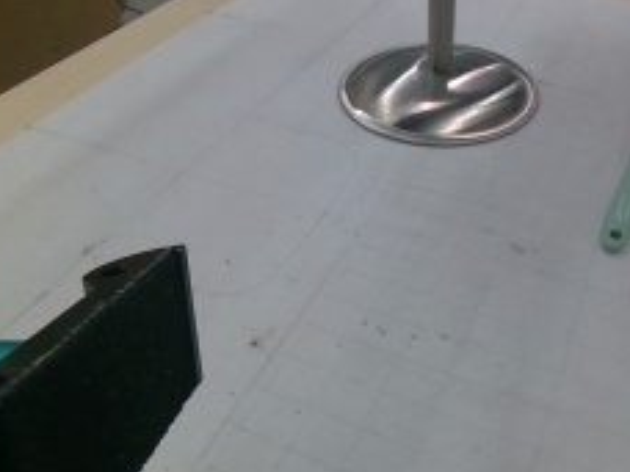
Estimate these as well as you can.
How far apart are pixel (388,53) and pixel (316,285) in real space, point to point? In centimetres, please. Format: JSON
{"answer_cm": 24.2}
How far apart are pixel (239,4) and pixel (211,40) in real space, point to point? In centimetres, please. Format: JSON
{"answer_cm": 7.3}
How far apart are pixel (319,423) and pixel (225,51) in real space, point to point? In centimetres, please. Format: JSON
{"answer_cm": 35.2}
